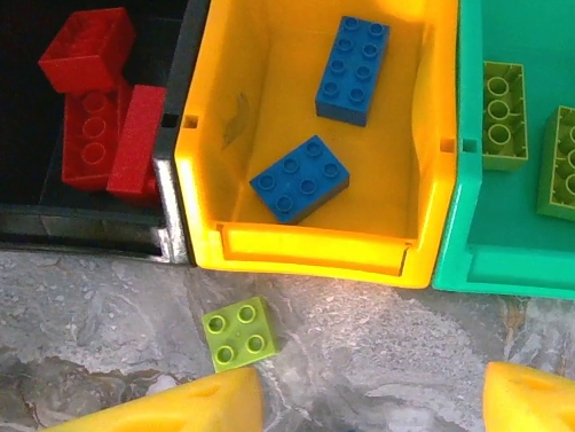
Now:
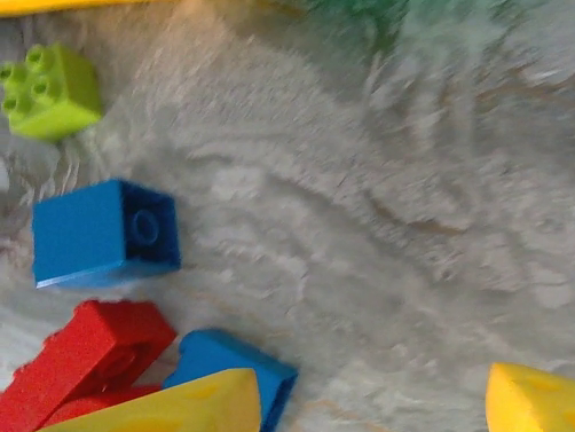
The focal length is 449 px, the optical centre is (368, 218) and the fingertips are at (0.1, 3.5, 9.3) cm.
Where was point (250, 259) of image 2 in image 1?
out of view
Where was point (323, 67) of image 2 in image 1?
[471, 333]
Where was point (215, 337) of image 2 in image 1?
out of view
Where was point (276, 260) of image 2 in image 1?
out of view
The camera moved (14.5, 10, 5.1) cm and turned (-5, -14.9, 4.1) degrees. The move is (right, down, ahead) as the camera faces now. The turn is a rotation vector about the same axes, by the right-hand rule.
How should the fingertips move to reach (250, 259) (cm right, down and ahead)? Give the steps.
Same point in image 1: out of view, so can't triangulate
Depth ≈ 17.5 cm
Right of the camera = (x − centre x) × depth ÷ focal length = (250 − 368) × 17.5 ÷ 449 = -4.6 cm
Down from the camera = (y − centre y) × depth ÷ focal length = (259 − 218) × 17.5 ÷ 449 = 1.6 cm
Offset = (right, down, depth) − fingertips = (-4.6, 1.6, 17.5) − (0.1, 3.5, 9.3) = (-4.7, -1.9, 8.2) cm
Between the fingers? no
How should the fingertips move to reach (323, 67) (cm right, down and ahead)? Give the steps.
Same point in image 1: (471, 333)
Lens distortion: small
Without the rotation = (471, 333) rotated by (5, 14.9, -4.1) degrees = (609, 289)
Shift in x = 609 − 323 = 286 px
Pixels from centre = 609 − 368 = 241 px
Depth = (focal length × move right − pixels from centre × move ahead) ÷ shift = (449 × 14.5 − 241 × 5.1) ÷ 286 = (6510.5 − 1229.1) ÷ 286 = 5281.4 ÷ 286 = 18.5 cm
Right of the camera = (x − centre x) × depth ÷ focal length = (323 − 368) × 18.5 ÷ 449 = -1.9 cm
Down from the camera = (y − centre y) × depth ÷ focal length = (67 − 218) × 18.5 ÷ 449 = -6.2 cm
Offset = (right, down, depth) − fingertips = (-1.9, -6.2, 18.5) − (0.1, 3.5, 9.3) = (-2.0, -9.7, 9.2) cm
Between the fingers? no
